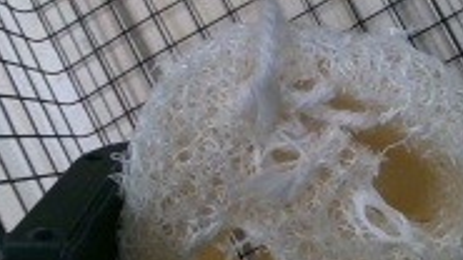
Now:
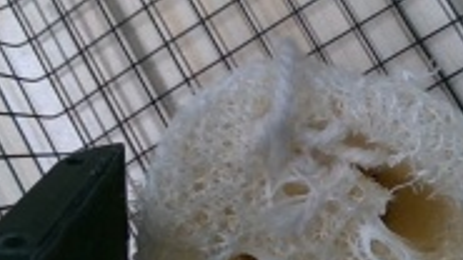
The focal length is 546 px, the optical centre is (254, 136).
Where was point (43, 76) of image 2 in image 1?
[46, 38]
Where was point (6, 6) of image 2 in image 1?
out of view
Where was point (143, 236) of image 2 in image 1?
on the gripper
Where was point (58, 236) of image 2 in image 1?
on the gripper
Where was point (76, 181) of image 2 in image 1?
on the gripper
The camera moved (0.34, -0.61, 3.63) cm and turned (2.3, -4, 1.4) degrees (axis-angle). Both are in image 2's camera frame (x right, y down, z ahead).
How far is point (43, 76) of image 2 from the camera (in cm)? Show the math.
Same point in image 1: (46, 38)
Lens distortion: small
Corrected for the turn = (46, 38) rotated by (-2.3, 4, -1.4) degrees = (88, 67)
Shift in x = 88 - 43 = 45 px
Pixels from centre = 88 - 254 = -166 px
Depth = (focal length × move right - pixels from centre × move ahead) / shift = (546 × 0.34 - (-166) × 3.63) / 45 = (185.64 - (-602.58)) / 45 = 788.22 / 45 = 17.5 cm
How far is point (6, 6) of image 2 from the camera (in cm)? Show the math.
Same point in image 1: out of view, so can't triangulate
Depth ≈ 17.5 cm
